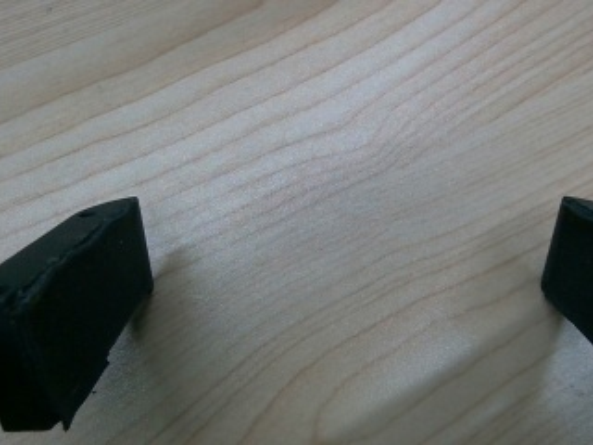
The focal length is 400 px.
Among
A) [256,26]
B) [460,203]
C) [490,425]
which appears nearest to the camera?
[490,425]

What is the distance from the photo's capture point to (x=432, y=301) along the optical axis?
9.5cm

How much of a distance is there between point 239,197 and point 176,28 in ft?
0.21

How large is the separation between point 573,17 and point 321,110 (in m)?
0.09

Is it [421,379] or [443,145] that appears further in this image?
[443,145]

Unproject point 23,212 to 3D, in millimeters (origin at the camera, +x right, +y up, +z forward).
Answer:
(-71, 3, 108)

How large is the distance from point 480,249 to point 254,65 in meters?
0.08

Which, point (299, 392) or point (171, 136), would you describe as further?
point (171, 136)

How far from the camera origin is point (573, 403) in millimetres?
85

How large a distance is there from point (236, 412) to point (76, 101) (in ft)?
0.32

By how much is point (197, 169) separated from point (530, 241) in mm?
89

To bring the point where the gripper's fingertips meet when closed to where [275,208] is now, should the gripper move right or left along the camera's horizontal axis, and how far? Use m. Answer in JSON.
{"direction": "left", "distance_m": 0.022}

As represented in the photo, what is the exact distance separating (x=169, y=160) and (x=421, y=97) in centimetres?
7.5

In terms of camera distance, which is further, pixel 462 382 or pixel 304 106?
pixel 304 106

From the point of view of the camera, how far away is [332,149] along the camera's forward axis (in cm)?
11.2

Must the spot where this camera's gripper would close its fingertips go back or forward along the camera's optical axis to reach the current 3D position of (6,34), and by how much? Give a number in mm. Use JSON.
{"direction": "forward", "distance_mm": 21}

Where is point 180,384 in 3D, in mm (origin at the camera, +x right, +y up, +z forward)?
(-26, -36, 90)

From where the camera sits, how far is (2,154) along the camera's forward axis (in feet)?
0.38

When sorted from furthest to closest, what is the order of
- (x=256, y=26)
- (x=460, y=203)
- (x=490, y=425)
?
(x=256, y=26)
(x=460, y=203)
(x=490, y=425)

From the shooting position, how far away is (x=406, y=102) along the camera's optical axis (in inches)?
4.59

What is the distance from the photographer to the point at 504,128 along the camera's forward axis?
0.11m

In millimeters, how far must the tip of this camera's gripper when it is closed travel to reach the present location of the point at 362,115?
33

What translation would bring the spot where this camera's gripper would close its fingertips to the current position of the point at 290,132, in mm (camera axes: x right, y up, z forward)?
(-18, 27, 3)

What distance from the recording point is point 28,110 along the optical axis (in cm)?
12.0

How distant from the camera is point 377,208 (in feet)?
0.34

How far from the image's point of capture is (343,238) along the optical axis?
0.10 metres

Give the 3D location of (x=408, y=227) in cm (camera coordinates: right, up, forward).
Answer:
(2.9, -0.1, 10.2)
